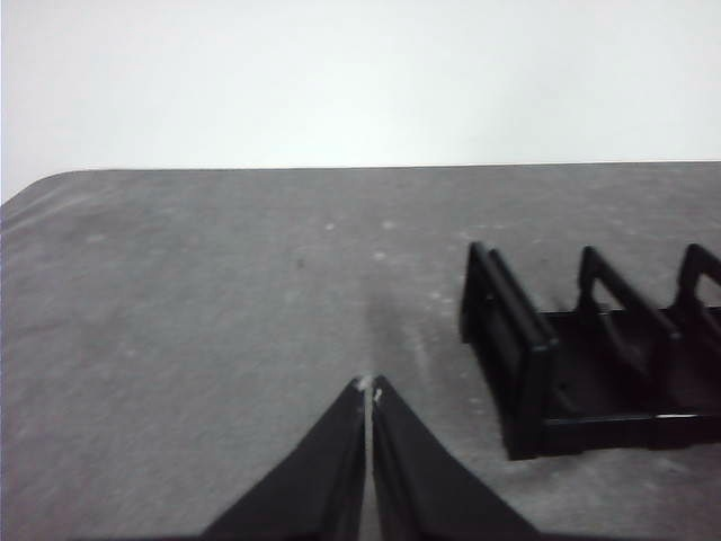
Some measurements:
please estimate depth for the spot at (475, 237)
around 53.3 centimetres
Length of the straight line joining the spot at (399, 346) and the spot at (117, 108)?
around 52.4 centimetres
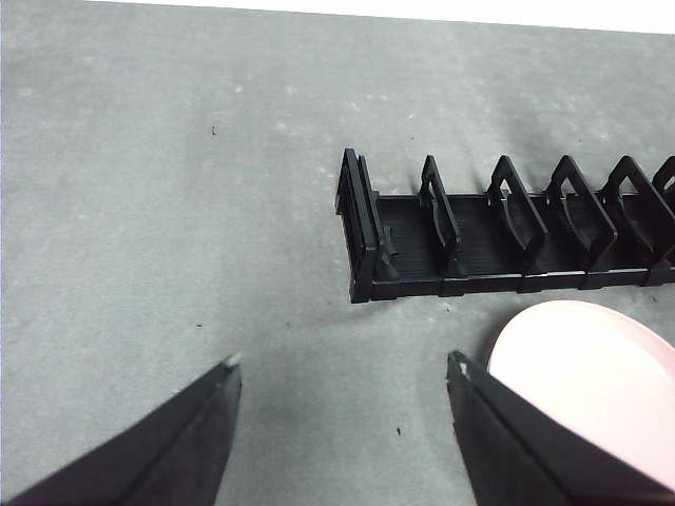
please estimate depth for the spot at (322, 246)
around 46.2 centimetres
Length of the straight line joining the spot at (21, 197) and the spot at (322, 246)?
around 28.6 centimetres
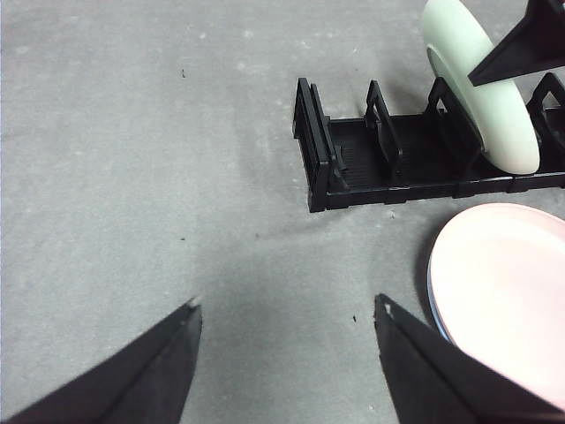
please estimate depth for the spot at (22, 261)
around 37.0 centimetres
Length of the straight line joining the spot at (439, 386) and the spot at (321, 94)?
around 47.9 centimetres
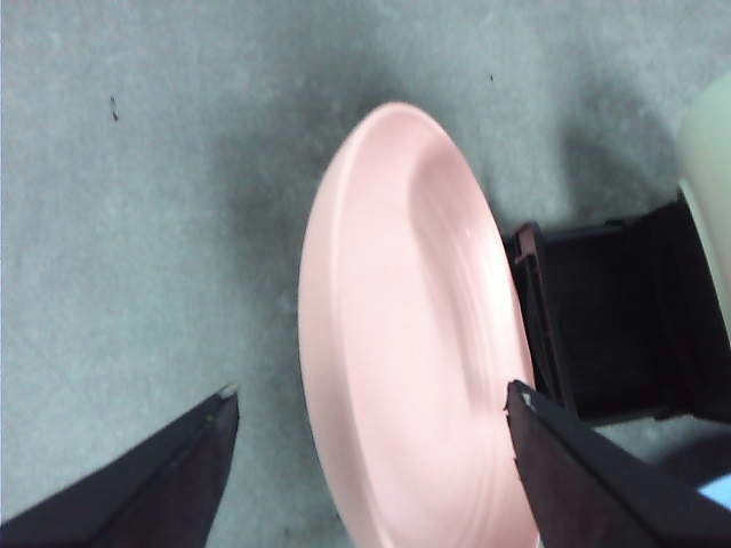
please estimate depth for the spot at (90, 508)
around 7.6 centimetres
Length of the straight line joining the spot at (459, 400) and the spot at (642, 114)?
around 22.7 centimetres
